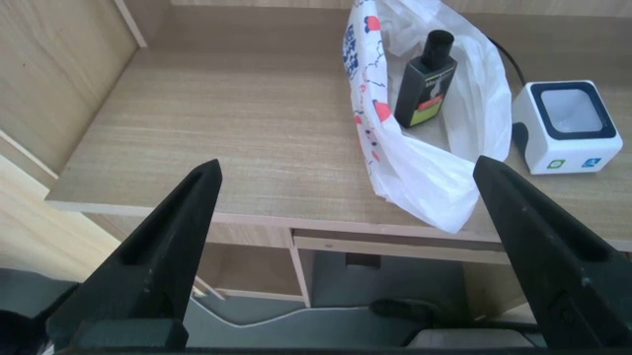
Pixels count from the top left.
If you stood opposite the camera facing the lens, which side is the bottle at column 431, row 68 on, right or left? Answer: left
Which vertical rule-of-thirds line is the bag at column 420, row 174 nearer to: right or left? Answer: right
